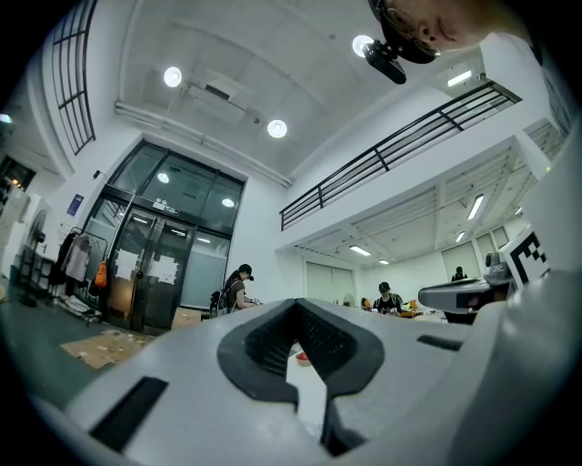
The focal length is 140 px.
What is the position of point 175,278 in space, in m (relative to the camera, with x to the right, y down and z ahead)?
(-2.535, 1.041, 2.343)

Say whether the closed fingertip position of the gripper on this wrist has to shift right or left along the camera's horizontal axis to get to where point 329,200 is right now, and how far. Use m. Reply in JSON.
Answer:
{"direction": "right", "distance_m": 0.885}

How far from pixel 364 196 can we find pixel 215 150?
167.66 inches

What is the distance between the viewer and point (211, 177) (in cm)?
373.2

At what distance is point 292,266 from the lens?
13.727ft

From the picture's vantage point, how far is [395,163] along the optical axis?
6.897 feet

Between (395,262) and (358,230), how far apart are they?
14.274 ft

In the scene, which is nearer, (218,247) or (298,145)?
(218,247)

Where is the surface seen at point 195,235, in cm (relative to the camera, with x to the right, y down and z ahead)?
(-238.0, 10.9, 294.5)

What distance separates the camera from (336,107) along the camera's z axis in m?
3.30

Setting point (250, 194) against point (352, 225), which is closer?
point (352, 225)

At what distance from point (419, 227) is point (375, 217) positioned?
1753 millimetres

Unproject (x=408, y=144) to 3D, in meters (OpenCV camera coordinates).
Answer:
(2.188, -1.634, 1.865)

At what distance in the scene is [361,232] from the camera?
128.44 inches

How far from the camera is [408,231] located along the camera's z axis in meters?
3.18

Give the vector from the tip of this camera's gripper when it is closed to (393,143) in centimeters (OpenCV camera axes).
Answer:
(200.1, -180.2, 199.1)

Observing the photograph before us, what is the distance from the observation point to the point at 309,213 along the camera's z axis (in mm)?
3618

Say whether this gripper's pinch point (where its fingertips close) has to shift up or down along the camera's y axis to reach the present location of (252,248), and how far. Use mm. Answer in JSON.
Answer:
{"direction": "down", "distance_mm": 428}

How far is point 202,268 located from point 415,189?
440.8 centimetres

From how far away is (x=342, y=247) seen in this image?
14.219 feet

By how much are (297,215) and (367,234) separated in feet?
6.55

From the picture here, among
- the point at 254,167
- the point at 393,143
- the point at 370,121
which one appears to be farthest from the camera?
the point at 254,167

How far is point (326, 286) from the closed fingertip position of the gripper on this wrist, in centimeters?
540.0

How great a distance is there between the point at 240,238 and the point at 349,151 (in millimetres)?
3636

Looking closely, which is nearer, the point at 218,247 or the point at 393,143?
the point at 393,143

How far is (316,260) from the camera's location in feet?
16.44

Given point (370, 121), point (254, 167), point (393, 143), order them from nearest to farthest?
point (393, 143)
point (370, 121)
point (254, 167)
